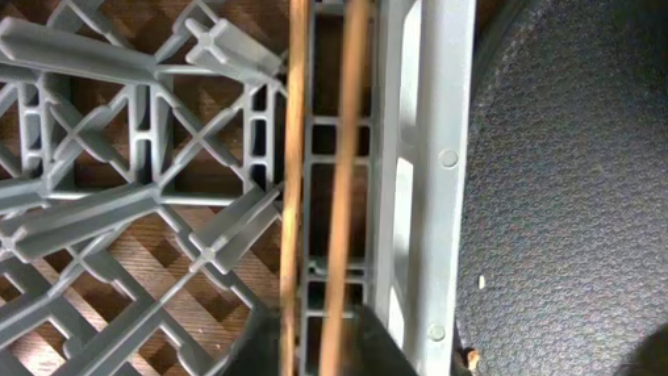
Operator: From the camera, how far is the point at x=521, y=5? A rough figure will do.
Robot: 17 cm
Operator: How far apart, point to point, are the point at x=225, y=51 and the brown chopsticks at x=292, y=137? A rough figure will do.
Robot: 7 cm
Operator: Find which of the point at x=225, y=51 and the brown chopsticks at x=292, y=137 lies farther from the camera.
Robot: The brown chopsticks at x=292, y=137
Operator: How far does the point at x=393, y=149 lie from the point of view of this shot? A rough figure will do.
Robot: 13 cm
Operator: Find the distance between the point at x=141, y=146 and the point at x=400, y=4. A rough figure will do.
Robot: 12 cm
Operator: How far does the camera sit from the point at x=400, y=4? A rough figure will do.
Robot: 12 cm
